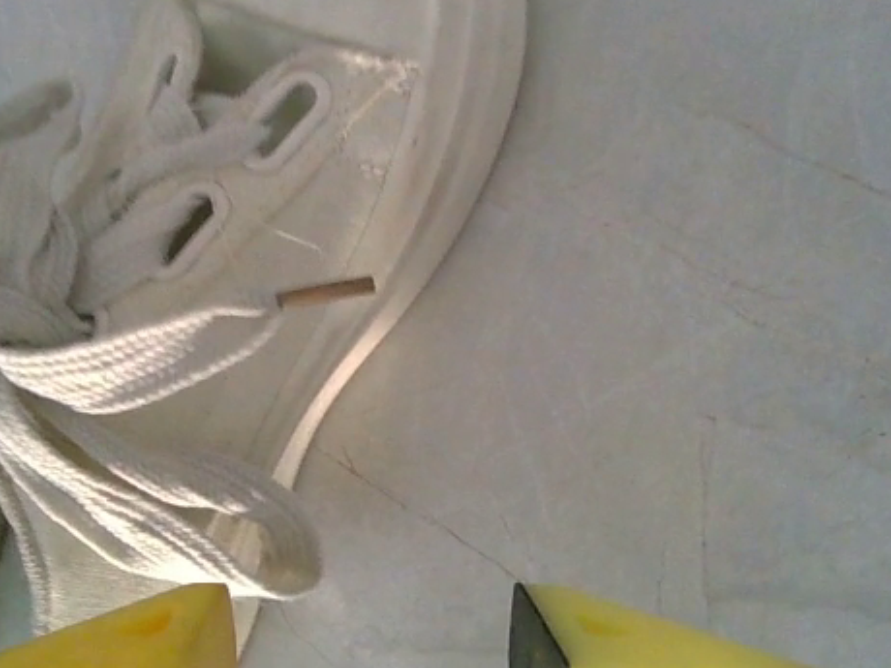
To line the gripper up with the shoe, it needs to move 40 mm to the left.
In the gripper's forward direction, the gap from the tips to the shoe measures 77 mm.
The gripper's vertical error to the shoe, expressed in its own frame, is 14 mm up.
